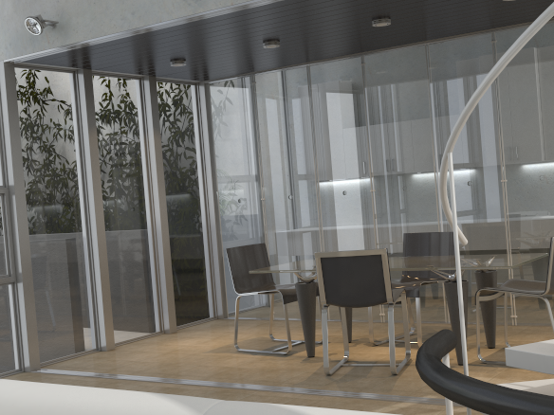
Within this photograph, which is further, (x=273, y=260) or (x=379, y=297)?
(x=273, y=260)

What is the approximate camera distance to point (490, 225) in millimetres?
7730

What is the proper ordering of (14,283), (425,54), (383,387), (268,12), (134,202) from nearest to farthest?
(383,387), (268,12), (14,283), (425,54), (134,202)

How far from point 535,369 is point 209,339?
19.0ft

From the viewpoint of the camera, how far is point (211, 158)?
9.51m

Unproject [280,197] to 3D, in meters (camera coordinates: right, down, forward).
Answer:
(0.04, -0.11, 9.01)

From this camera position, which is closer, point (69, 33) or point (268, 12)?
point (268, 12)

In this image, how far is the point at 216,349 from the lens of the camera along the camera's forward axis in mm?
7669

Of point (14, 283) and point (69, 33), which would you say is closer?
point (69, 33)

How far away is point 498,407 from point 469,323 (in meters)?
5.44

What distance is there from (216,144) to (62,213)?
2.27 m

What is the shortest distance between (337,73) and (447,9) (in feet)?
7.02

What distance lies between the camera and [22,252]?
23.8 feet

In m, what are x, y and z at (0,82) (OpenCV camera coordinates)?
(-2.38, -1.07, 7.25)

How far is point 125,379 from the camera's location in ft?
21.7

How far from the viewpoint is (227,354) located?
7348mm

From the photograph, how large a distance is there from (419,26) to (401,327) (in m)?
2.84

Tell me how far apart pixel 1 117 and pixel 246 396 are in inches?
132

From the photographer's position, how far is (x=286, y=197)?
8968 mm

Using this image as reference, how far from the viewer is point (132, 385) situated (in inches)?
252

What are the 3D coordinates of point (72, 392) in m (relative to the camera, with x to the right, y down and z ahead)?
(-0.74, 0.67, 3.04)

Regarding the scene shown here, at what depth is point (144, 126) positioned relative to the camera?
878 centimetres

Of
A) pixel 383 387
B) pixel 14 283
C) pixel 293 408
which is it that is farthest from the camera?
pixel 14 283
